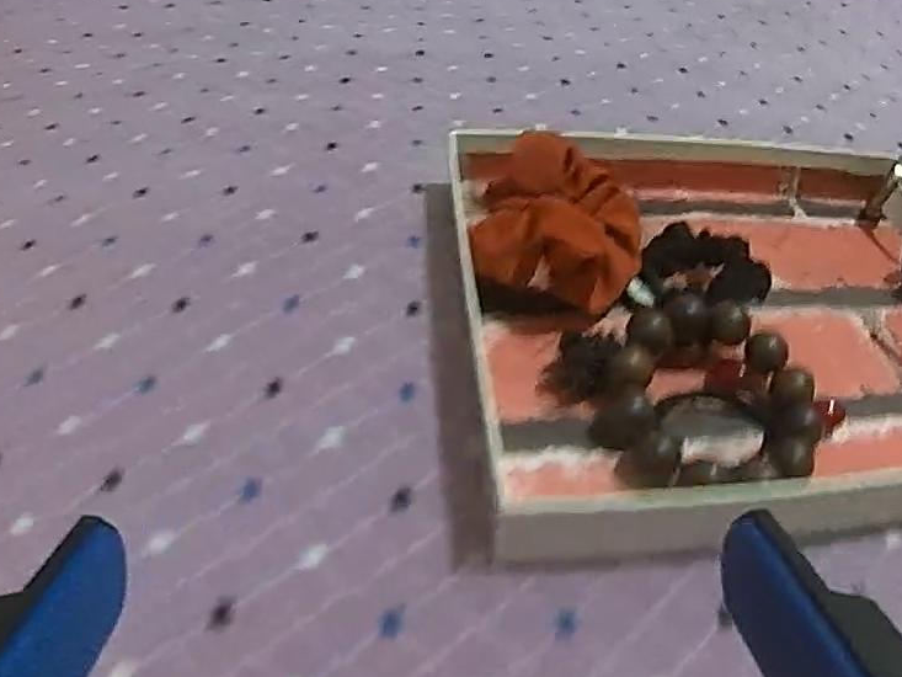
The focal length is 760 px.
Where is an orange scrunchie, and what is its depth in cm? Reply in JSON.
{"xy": [564, 232], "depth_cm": 29.8}
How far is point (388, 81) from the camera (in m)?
0.54
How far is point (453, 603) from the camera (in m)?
0.22
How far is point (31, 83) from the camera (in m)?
0.56
